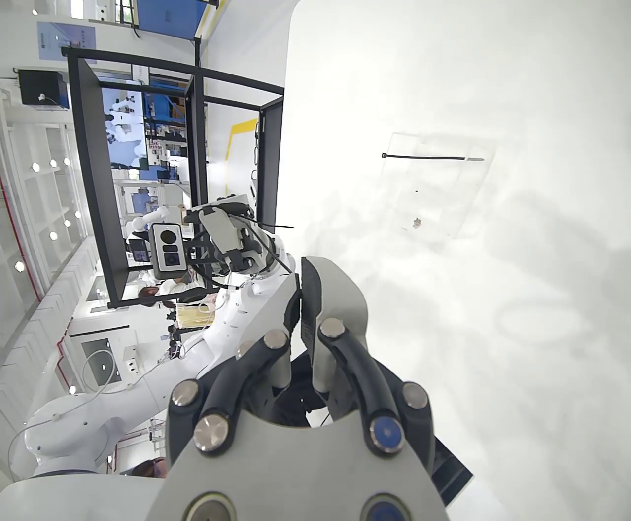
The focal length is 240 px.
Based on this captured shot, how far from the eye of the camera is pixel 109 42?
2863mm

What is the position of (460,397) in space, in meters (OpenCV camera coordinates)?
(0.175, 0.153, 0.264)

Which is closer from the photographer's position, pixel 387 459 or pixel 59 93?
pixel 387 459

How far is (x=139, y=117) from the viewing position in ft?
11.419

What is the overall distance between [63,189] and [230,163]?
366.8cm

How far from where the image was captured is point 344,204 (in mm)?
399

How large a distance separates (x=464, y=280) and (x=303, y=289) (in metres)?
0.218

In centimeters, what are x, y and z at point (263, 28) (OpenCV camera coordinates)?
(-35.6, -193.2, 181.2)

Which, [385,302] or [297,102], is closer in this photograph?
[385,302]

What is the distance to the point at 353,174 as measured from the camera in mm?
372

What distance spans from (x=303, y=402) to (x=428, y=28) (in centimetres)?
113.4

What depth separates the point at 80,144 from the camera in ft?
2.076

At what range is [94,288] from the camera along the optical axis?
4414 millimetres

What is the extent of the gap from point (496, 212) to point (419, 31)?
8.91 inches

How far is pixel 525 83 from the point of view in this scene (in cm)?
17.6

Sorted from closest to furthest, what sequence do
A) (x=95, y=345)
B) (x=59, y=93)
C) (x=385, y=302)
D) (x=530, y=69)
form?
(x=530, y=69) → (x=385, y=302) → (x=59, y=93) → (x=95, y=345)

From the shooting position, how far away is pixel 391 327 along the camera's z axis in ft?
1.130
